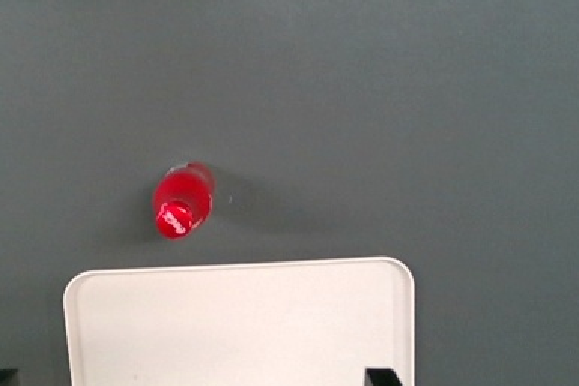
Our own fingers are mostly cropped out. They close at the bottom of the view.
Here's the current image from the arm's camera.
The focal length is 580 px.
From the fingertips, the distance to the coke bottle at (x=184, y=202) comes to 32 cm.
